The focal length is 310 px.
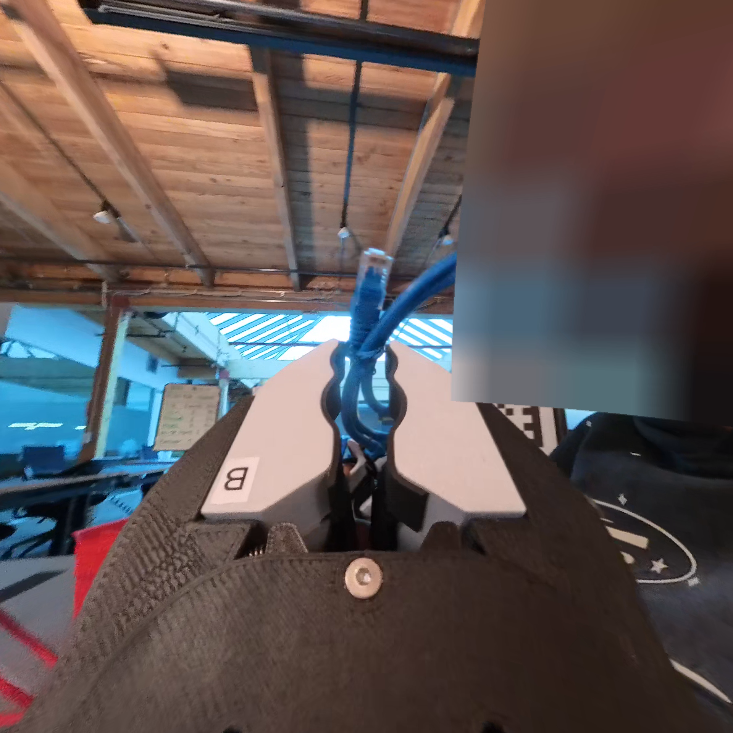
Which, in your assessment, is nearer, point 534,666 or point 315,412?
point 534,666

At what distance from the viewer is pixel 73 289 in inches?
168.07

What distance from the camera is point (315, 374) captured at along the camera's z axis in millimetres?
104

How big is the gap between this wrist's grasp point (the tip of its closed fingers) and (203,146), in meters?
3.46

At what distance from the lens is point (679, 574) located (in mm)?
185

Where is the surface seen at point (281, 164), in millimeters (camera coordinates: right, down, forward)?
(-717, -1715, 2608)

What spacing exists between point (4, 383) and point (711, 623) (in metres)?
6.37

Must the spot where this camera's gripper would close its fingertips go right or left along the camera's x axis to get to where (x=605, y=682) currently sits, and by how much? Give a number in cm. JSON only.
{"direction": "right", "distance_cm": 3.1}

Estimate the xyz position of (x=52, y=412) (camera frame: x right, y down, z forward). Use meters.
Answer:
(-4.808, 0.711, 4.714)

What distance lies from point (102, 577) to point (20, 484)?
2692 millimetres

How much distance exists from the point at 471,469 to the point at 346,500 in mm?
230

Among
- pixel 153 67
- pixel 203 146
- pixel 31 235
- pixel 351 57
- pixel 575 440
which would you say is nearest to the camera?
pixel 575 440

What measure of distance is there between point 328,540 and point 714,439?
29.3cm

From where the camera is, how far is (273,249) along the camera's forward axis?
4.08 metres

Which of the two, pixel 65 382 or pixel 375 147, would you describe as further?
pixel 65 382

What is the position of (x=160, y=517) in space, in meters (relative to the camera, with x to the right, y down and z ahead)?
(-0.042, 0.030, 0.062)

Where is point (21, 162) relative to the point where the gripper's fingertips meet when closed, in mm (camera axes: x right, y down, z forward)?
(-3116, -1835, 2632)

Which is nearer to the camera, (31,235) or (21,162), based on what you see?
(21,162)

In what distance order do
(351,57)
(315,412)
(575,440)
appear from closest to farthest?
(315,412), (575,440), (351,57)

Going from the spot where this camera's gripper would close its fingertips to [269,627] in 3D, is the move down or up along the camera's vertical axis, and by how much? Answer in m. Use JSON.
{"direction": "down", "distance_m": 0.047}

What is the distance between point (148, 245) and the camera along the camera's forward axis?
393.7 centimetres

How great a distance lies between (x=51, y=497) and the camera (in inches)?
78.86

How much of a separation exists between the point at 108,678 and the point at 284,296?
481.5cm

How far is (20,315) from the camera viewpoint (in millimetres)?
4247

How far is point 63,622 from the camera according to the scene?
0.38 m

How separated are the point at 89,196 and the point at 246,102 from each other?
2.13 m

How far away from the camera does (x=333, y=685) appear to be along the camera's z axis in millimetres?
39
